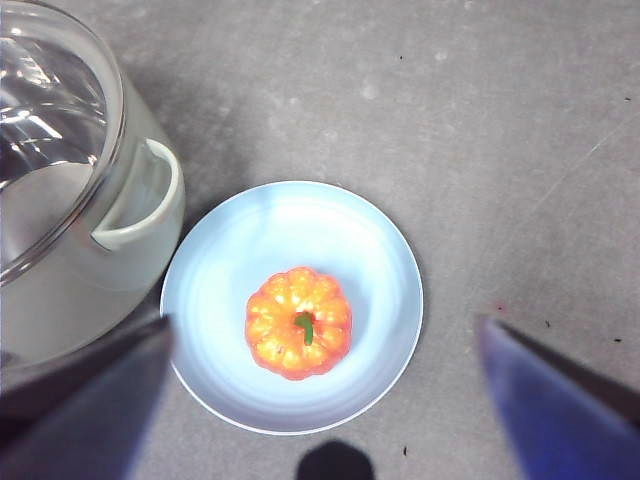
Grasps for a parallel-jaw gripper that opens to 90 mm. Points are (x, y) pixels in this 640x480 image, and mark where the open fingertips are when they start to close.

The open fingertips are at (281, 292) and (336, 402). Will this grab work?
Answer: No

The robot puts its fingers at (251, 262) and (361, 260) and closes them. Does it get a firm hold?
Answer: No

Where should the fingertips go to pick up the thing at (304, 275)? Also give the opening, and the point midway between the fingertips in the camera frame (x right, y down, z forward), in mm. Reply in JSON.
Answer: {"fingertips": [[241, 350], [356, 304]], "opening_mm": 90, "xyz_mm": [-21, 65, 333]}

